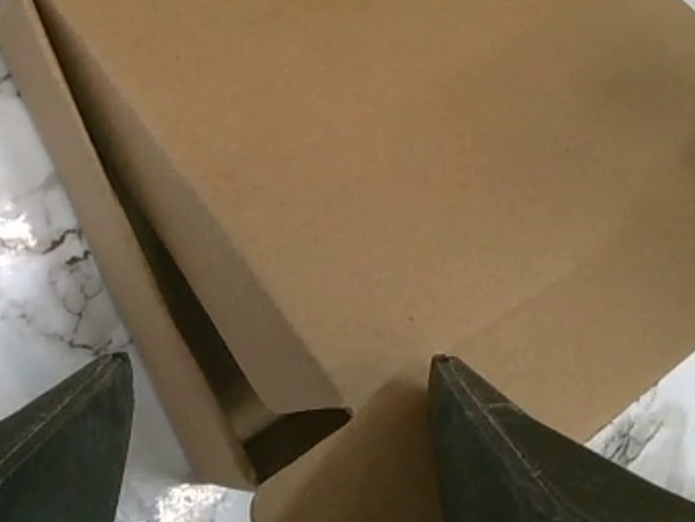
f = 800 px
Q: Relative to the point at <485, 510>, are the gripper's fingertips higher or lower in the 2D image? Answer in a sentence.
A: The gripper's fingertips are higher in the 2D image.
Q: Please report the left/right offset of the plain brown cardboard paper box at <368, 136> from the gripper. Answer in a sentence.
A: With respect to the gripper tips, the lateral displacement of the plain brown cardboard paper box at <368, 136> is 19 mm to the right.
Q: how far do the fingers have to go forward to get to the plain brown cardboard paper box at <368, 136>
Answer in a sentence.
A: The fingertips would draw level with the plain brown cardboard paper box at <368, 136> after a forward move of 60 mm.
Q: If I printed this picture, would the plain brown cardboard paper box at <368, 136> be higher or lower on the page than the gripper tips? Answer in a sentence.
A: The plain brown cardboard paper box at <368, 136> is higher in the picture.
